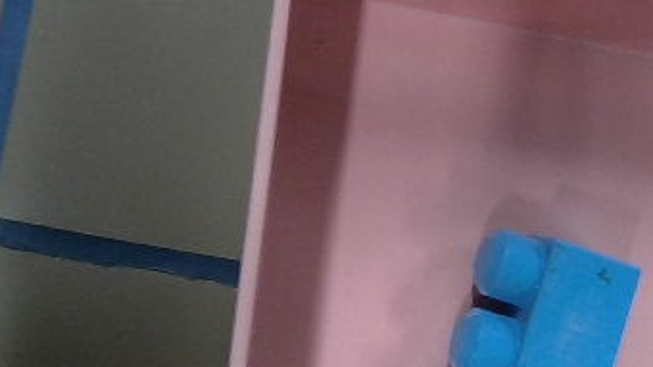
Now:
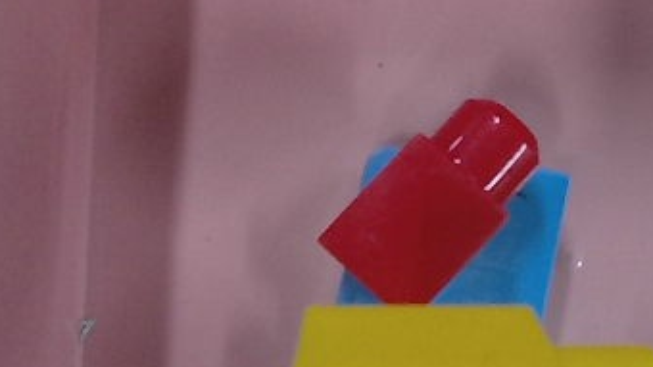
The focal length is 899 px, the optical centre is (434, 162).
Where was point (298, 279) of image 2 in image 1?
[415, 311]
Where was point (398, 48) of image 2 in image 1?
[508, 138]
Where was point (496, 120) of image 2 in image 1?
moved
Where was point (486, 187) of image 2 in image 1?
moved
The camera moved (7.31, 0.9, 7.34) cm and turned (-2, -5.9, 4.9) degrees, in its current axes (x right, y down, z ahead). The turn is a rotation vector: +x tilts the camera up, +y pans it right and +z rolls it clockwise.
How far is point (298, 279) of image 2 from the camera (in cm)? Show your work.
Match in image 1: (415, 311)
Lens distortion: small
Without the rotation = (415, 311) rotated by (2, 5.9, -4.9) degrees = (519, 277)
Parallax in x = 519 − 298 = 221 px
Pixels from centre = 519 − 434 = 85 px
Depth = (focal length × move right − pixels from centre × move ahead) ÷ parallax = (899 × 7.31 − 85 × 7.34) ÷ 221 = (6571.69 − 623.9) ÷ 221 = 5947.79 ÷ 221 = 26.9 cm
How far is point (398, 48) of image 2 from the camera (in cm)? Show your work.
Match in image 1: (508, 138)
Lens distortion: small
Without the rotation = (508, 138) rotated by (2, 5.9, -4.9) degrees = (599, 96)
Parallax in x = 599 − 398 = 201 px
Pixels from centre = 599 − 434 = 165 px
Depth = (focal length × move right − pixels from centre × move ahead) ÷ parallax = (899 × 7.31 − 165 × 7.34) ÷ 201 = (6571.69 − 1211.1) ÷ 201 = 5360.59 ÷ 201 = 26.7 cm
